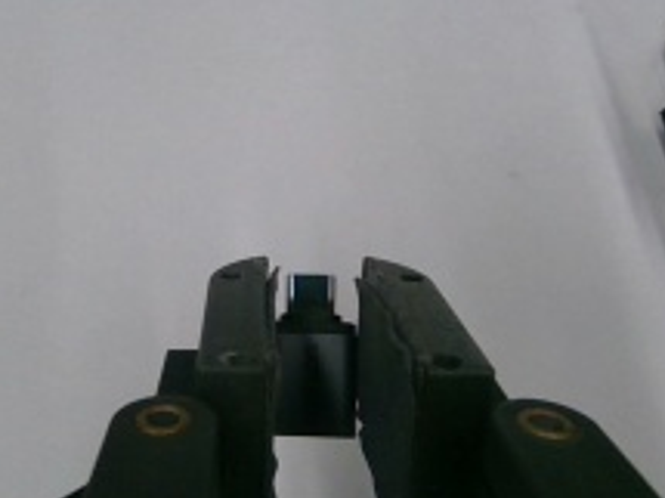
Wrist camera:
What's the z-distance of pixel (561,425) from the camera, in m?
about 0.069 metres

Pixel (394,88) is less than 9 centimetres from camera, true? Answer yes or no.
no

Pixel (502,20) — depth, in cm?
about 20.1 centimetres

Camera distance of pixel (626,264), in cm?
about 17.8 centimetres

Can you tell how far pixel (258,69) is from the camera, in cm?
about 18.5 centimetres

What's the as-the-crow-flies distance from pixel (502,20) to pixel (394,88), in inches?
about 1.6 inches

